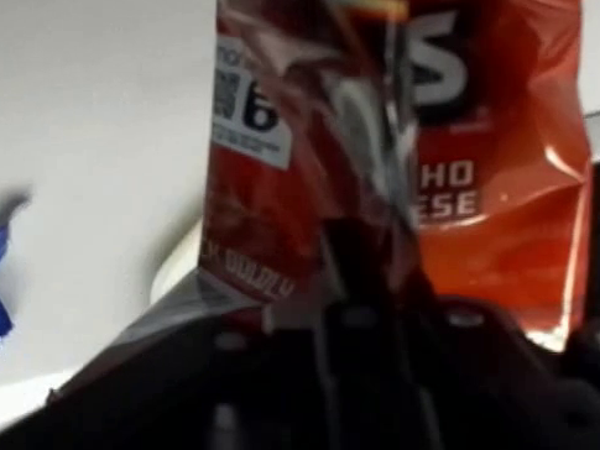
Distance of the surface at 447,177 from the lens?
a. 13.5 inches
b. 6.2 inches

b.

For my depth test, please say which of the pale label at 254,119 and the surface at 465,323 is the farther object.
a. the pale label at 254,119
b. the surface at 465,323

a.

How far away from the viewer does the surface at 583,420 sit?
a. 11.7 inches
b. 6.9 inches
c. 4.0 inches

c.

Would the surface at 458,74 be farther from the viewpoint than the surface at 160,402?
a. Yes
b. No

a.

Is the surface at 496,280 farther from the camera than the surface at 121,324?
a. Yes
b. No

b.

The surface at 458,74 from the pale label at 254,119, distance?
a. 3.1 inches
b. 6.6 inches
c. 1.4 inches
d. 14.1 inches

c.

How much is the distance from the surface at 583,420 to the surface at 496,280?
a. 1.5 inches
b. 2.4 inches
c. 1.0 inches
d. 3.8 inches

b.

